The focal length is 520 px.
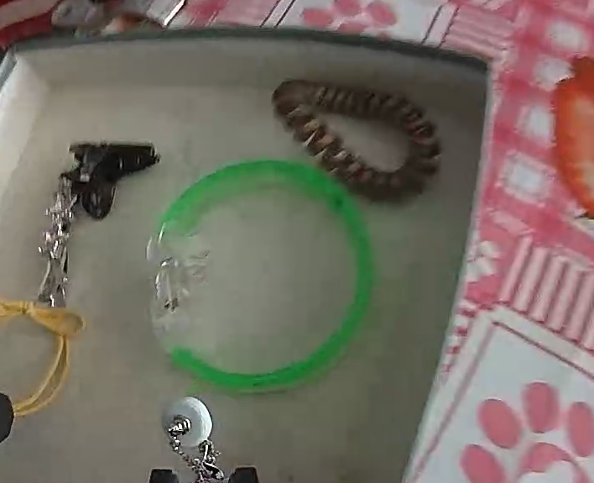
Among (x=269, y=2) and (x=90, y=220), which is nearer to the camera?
(x=90, y=220)

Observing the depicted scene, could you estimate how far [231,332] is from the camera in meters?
0.169

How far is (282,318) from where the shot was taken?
0.547 ft

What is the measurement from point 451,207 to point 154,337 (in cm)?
11.1

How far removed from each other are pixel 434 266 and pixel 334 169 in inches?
1.77

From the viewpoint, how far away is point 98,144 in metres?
0.193

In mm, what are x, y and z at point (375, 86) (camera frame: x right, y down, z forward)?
(29, -56, 178)

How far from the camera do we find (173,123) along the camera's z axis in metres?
0.207

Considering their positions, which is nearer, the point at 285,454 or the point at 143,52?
the point at 285,454

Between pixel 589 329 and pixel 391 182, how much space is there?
81 mm

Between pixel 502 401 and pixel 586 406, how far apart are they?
0.029 m

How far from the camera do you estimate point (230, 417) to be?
0.158 metres

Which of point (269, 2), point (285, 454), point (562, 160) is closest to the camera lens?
point (285, 454)

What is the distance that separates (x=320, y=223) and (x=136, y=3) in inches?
6.64

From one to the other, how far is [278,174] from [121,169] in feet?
0.205

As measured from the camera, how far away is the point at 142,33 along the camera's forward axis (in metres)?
0.194

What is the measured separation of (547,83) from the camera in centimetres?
18.4

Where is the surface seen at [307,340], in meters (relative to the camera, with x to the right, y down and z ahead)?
(0.004, 0.031, 0.162)

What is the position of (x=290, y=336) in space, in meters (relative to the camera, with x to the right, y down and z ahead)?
(-0.002, 0.030, 0.164)

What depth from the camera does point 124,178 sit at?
203 millimetres

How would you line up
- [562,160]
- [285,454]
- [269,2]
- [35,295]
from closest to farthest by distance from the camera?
[285,454]
[562,160]
[35,295]
[269,2]

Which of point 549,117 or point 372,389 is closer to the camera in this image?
point 372,389

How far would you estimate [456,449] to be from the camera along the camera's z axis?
14.5cm
